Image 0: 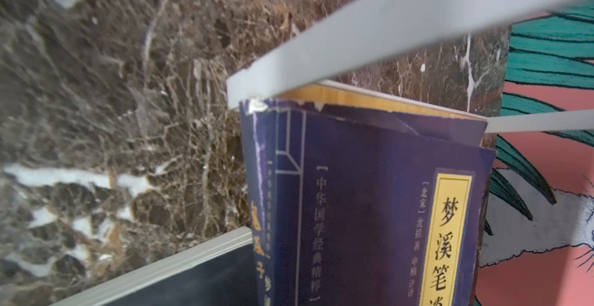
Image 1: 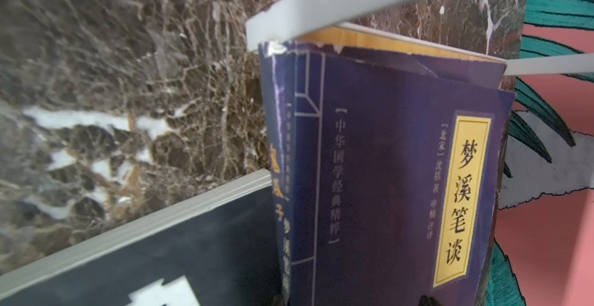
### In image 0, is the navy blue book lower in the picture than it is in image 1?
Yes.

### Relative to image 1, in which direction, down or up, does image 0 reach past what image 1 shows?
Up.

